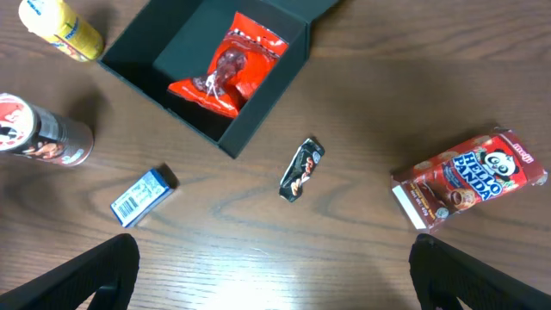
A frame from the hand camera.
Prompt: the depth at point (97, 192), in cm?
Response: about 39.0 cm

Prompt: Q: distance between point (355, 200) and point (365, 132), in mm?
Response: about 92 mm

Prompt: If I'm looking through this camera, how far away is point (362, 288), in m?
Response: about 0.335 m

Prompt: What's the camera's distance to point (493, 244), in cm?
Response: about 33.2 cm

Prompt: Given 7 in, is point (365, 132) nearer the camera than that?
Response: no

